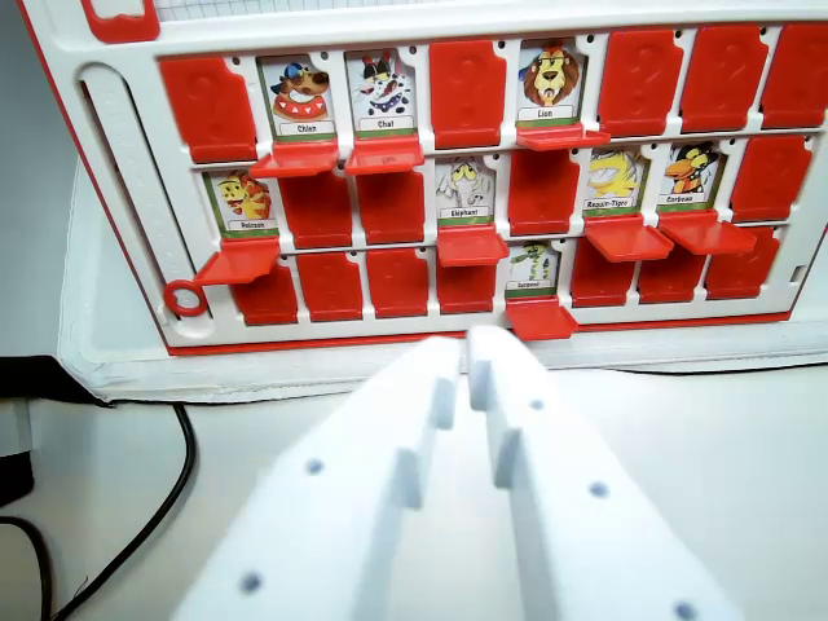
How wide must the gripper open to fit around the dog card at <298, 93>? [m]
Answer: 0.025m
